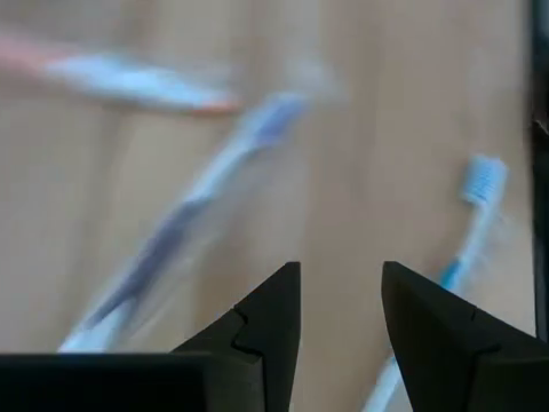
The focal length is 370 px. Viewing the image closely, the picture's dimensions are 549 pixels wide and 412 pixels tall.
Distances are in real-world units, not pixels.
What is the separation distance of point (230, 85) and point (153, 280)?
98 millimetres

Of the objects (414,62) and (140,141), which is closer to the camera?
(140,141)

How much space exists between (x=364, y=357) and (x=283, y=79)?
14.3 centimetres

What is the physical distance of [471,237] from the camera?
19.6cm

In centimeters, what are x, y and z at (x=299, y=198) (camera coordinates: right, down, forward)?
(1.2, -0.4, 18.0)

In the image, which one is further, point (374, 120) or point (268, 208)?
point (374, 120)

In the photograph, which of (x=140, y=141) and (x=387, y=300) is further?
(x=140, y=141)

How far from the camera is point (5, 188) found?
0.15m

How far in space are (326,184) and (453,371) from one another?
0.423ft

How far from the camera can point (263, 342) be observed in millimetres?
62

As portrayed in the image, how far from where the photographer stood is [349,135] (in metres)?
0.19

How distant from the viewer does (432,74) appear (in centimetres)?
21.3

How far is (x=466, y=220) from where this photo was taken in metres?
0.20

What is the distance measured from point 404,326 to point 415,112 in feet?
0.51

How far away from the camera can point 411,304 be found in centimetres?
8.1

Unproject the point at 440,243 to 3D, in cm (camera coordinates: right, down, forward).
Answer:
(9.0, 2.0, 19.4)

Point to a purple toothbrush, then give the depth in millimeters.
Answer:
(184, 234), 164 millimeters

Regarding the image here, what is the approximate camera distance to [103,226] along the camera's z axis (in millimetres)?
160
